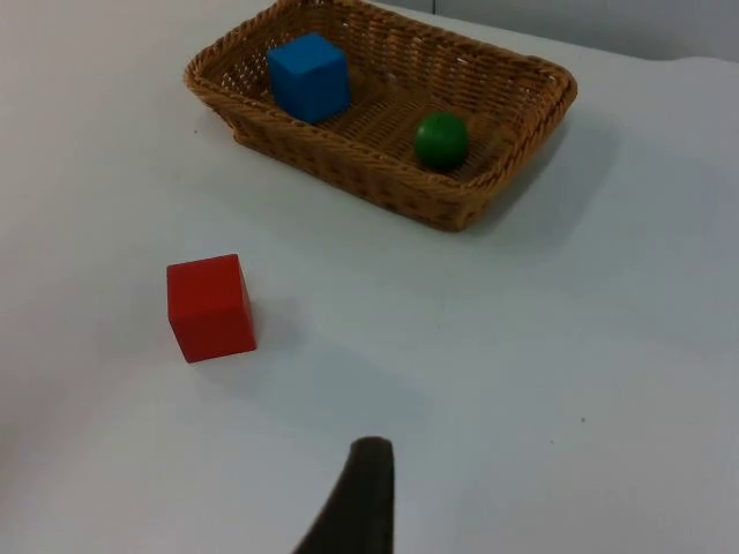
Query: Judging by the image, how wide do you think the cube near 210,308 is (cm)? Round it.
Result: 5
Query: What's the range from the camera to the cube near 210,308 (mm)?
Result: 434
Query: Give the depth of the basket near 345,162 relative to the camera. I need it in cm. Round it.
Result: 53
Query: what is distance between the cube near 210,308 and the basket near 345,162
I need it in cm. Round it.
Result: 16
